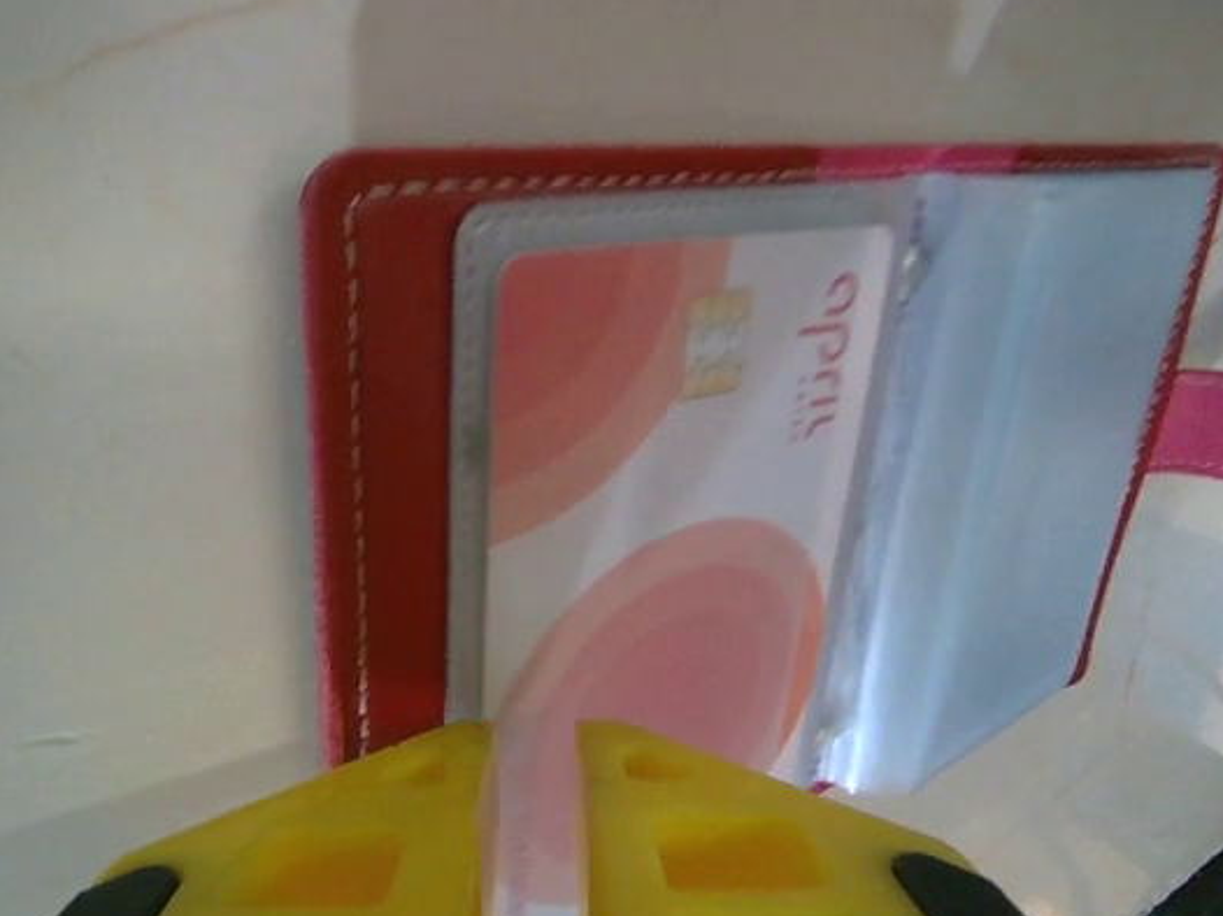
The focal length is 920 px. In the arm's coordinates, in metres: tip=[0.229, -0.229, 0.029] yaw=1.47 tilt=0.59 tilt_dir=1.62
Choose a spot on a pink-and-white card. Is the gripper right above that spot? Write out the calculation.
Pink-and-white card: pixel (659, 568)
Where the gripper would land: (507, 738)
Error right in the image ≈ 0.020 m
Error up in the image ≈ 0.014 m
Image right, in the arm's axes = (cos(yaw), sin(yaw)) = (cos(1.47), sin(1.47)) = (0.101, 0.995)
Image up, in the arm's axes = (-sin(yaw), cos(yaw)) = (-0.995, 0.101)
Move = error right * image right + error up * image up = 0.020 * (0.101, 0.995) + 0.014 * (-0.995, 0.101) = (-0.012, 0.021) m
Target = tip + move = (0.229, -0.229) + (-0.012, 0.021) = (0.217, -0.208) m
Length of the move = sqrt((-0.012)^2 + 0.021^2) = 0.024 m
Lined up (within 0.02 m)? 0.024 >= 0.02, so no
